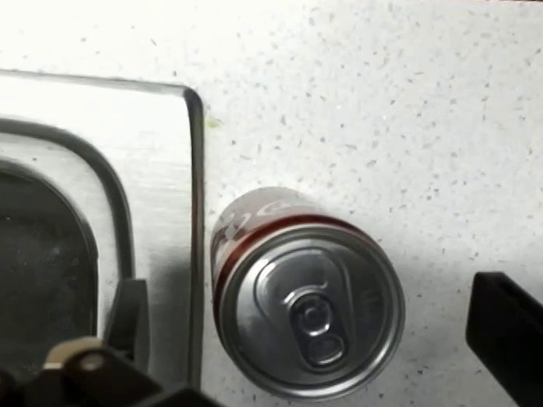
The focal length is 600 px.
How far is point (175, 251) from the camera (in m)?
0.268
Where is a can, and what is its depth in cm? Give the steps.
Location: (309, 303)
Edges: (250, 378), (345, 220)
Span in pixels = √((345 - 250)² + (378 - 220)²) = 184 px
Physical span ≈ 5.7 cm
Distance from the camera = focal length × physical span / span in pixels = 600 × 5.7 / 184 = 18.6 cm
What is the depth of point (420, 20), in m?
0.263
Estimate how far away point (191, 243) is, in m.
0.268
